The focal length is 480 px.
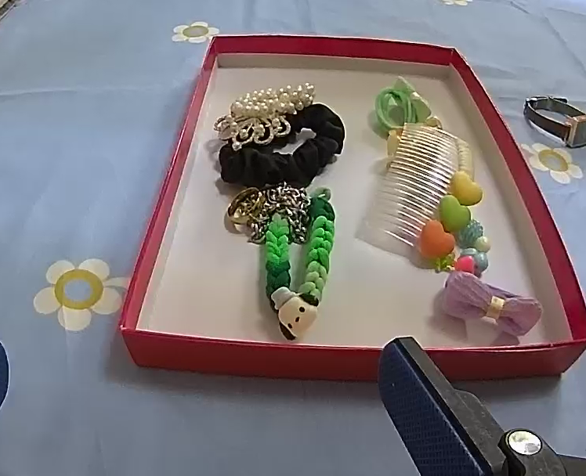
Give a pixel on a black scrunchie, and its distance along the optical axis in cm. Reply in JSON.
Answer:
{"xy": [287, 156], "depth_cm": 27.9}

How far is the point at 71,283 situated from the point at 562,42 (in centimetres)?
54.0

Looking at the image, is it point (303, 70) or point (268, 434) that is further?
point (303, 70)

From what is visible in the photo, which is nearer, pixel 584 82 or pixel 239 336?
pixel 239 336

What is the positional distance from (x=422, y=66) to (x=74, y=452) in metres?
0.377

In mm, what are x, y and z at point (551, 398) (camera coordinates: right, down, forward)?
(126, 75, 197)

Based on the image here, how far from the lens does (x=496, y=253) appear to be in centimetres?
25.8

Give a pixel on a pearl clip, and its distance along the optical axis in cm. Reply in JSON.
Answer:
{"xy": [271, 102], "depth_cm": 29.9}

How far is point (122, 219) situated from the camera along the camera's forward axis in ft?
0.858

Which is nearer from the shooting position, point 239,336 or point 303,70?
point 239,336

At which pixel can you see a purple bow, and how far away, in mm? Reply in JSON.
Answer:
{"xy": [489, 308], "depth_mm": 210}

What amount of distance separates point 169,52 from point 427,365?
0.383 m

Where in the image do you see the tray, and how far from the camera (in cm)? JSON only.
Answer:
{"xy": [356, 363], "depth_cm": 18.9}

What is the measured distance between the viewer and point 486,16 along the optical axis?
0.482m

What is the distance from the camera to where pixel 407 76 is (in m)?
0.388

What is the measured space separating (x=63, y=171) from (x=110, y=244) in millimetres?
81

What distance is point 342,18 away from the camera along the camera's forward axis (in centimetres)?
45.6

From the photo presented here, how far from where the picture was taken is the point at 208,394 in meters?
0.194

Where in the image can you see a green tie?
(399, 102)

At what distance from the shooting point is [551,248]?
234mm

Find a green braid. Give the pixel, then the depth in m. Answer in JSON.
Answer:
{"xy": [298, 260], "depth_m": 0.249}

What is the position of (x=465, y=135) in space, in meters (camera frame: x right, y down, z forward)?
(0.129, -0.072, 0.334)

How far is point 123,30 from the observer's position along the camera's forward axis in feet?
1.421
